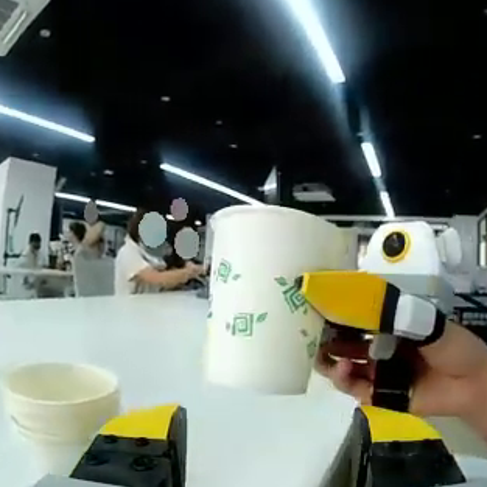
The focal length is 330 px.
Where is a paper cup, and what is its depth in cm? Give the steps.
Position in the image: (265, 330)
Edges: (274, 393), (285, 209)
Apparent size = √((285 − 274)² + (393 − 209)²) = 184 px
True size ≈ 8.5 cm
Distance from the camera = focal length × true size / apparent size = 330 × 8.5 / 184 = 15.2 cm
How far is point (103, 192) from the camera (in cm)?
504.4
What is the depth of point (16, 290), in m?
2.77
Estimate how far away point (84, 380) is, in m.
0.17
